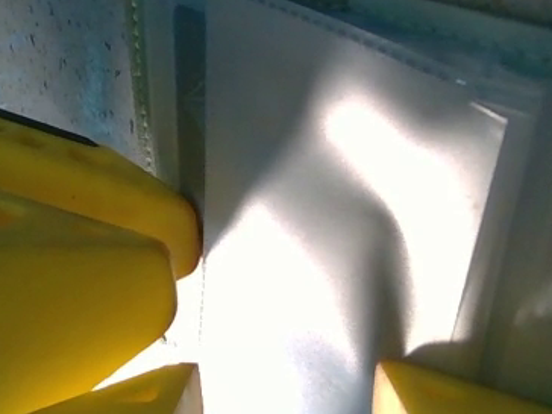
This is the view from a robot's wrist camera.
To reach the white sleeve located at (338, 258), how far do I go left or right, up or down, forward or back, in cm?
right by 0.8; up by 1.9; forward by 0.9
